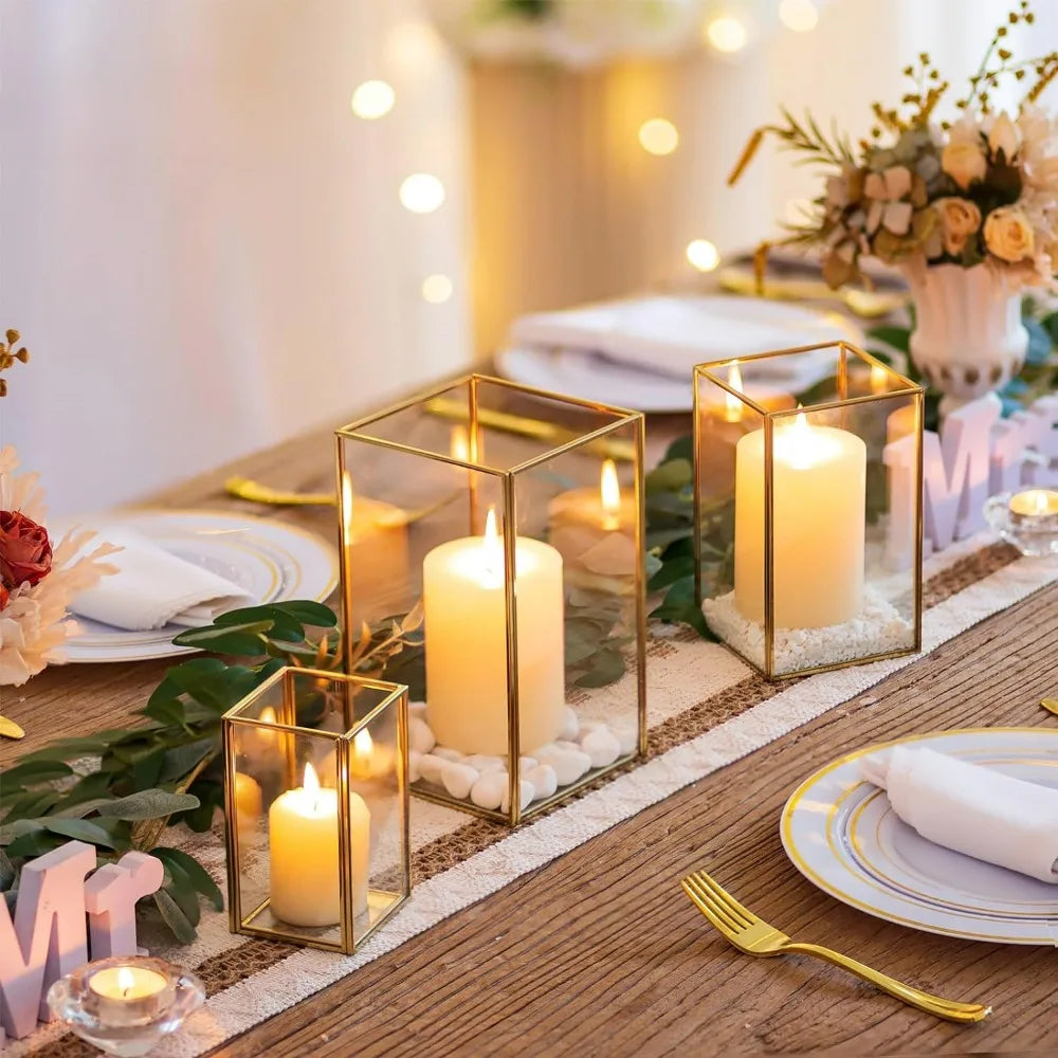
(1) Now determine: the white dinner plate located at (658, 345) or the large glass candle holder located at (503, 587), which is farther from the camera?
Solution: The white dinner plate is deeper.
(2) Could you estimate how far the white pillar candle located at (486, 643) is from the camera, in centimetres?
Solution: I'd say 136.8 centimetres.
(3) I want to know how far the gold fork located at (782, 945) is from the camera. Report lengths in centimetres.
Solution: The gold fork located at (782, 945) sits about 123.1 centimetres away.
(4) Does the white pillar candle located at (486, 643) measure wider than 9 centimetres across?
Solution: no
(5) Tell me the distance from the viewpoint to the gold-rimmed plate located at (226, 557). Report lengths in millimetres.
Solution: About 1665 millimetres from the camera.
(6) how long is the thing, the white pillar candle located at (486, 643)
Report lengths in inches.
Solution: 5.2 inches, roughly.
